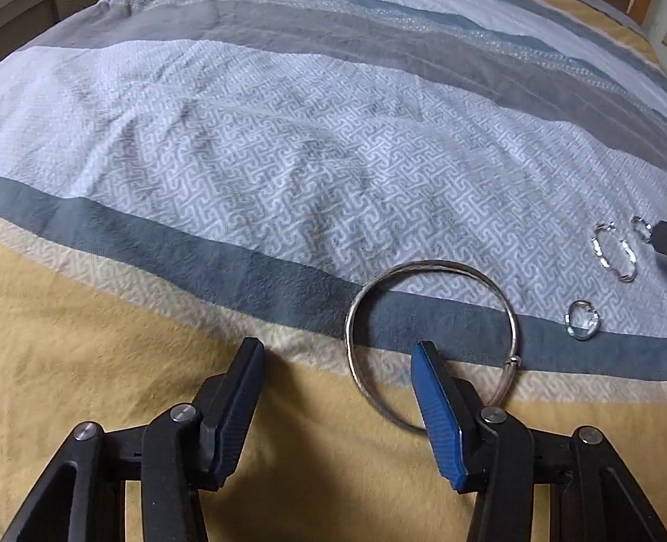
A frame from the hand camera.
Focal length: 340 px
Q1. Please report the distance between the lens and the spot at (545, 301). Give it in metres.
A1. Approx. 0.13 metres.

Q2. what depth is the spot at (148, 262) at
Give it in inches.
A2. Approx. 5 inches.

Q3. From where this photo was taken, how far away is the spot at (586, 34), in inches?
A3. Approx. 22 inches.

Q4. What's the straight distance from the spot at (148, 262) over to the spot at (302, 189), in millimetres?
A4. Approx. 71 millimetres.

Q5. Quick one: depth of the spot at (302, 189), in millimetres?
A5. Approx. 145 millimetres.

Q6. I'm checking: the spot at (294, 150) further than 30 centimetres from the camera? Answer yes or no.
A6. No.

